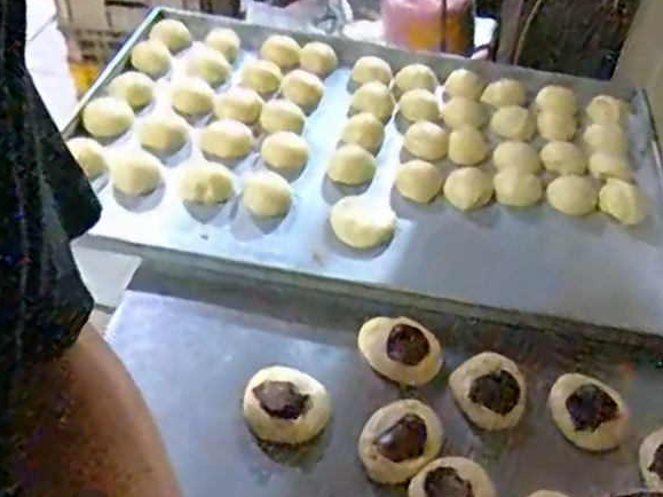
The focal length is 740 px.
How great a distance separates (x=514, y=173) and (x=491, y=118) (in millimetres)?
121

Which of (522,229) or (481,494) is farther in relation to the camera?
(522,229)

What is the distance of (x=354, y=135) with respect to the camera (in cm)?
92.6

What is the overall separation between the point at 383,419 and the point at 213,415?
5.87 inches

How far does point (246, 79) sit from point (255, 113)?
11.4 cm

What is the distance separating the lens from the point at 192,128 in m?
0.906

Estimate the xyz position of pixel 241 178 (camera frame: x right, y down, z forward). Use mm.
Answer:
(-101, -80, 838)

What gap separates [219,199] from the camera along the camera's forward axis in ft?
2.722

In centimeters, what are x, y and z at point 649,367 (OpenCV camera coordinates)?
(29.1, 10.8, 67.2)

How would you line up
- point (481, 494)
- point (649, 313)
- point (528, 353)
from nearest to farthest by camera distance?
point (481, 494) → point (528, 353) → point (649, 313)

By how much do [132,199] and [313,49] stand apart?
0.344 meters

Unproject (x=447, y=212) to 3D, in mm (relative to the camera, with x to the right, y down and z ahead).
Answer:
(134, -42, 851)

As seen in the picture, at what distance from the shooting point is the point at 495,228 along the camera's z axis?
84.5 centimetres

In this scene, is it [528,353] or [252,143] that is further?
[252,143]

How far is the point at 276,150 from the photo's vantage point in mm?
881

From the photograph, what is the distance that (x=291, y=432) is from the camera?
2.071 ft

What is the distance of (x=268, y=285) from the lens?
0.749m

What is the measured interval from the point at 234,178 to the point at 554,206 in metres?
0.388

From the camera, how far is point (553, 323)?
0.721 metres

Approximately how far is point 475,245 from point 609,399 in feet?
0.788

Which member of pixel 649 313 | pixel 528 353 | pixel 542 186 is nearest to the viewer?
pixel 528 353

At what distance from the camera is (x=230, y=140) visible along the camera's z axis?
89.2 cm
